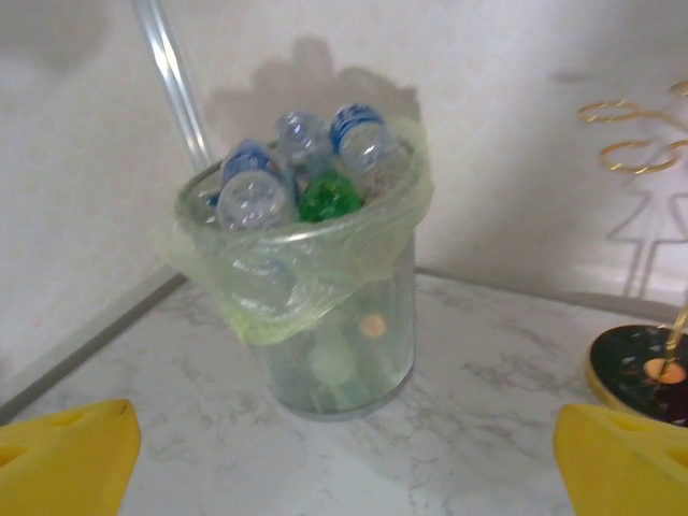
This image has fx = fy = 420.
**Question:** I'm wondering how far the spot at pixel (x=156, y=24) is from the spot at pixel (x=86, y=295). I need it in cm.
**Answer:** 49.0 centimeters

**Question:** What's the camera depth reading for the spot at pixel (x=156, y=24) in cm?
**Answer:** 73.2 centimeters

**Question:** Camera-to-spot at pixel (x=414, y=32) range in cm?
**Answer:** 53.6 centimeters

**Question:** Give an estimate of the distance between the spot at pixel (x=414, y=32) and the spot at pixel (x=328, y=63). I need it in cm.
**Answer:** 14.1 centimeters

